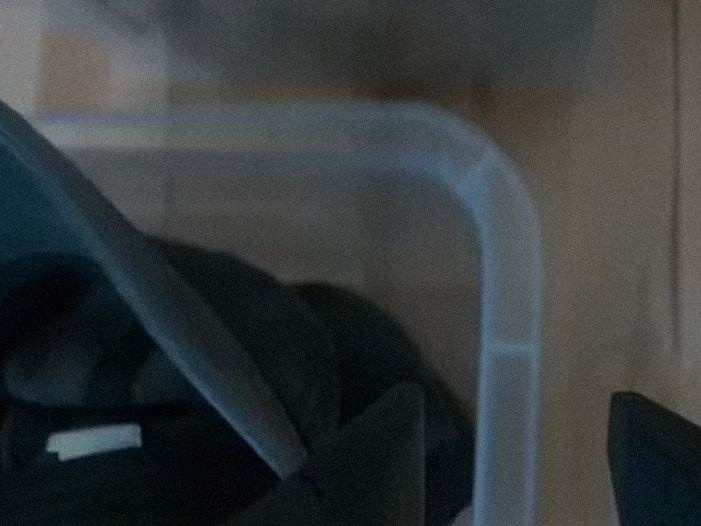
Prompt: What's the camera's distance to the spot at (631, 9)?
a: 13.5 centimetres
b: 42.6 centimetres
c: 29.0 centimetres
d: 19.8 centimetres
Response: c

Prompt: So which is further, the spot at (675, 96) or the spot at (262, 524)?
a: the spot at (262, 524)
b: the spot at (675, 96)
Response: b

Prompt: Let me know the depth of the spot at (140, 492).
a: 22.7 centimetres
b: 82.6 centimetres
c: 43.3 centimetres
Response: a

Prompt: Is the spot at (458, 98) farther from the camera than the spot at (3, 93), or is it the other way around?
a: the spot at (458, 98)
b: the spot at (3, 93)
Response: b

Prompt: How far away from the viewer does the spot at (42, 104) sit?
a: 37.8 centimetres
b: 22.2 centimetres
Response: a

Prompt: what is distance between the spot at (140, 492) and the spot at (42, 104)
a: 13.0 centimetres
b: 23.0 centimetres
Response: b

